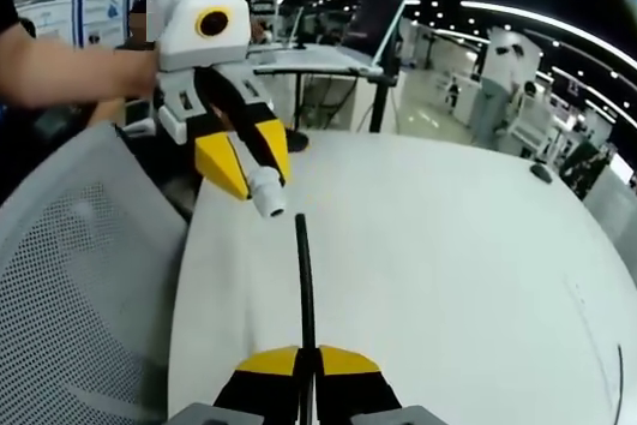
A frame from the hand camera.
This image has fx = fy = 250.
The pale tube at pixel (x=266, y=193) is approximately 20 mm in width.
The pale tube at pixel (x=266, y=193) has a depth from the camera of 145 mm.
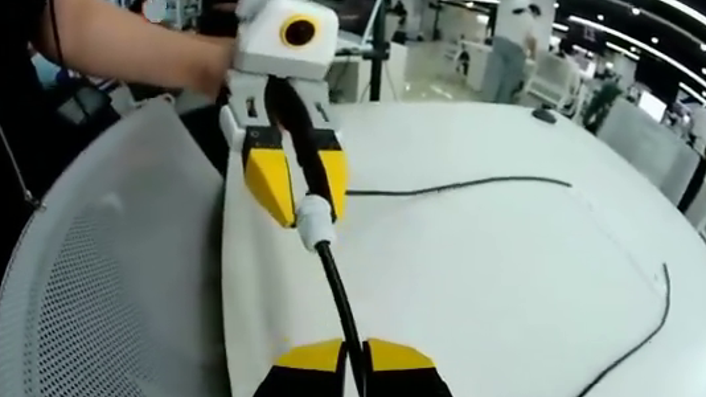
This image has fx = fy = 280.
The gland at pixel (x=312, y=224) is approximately 18 mm in width.
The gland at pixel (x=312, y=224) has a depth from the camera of 145 mm.
